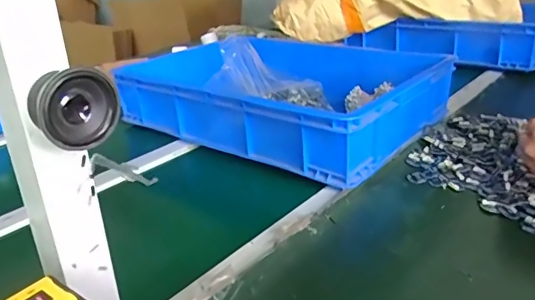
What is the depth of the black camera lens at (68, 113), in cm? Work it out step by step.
Edge pixels: (27, 110), (120, 110)
Physical size ~ 6.2 cm
Apparent size = 120 - 27 = 93 px
Focal length ~ 460 px
Depth = focal length * physical size / apparent size = 460 * 6.2 / 93 = 30.7 cm
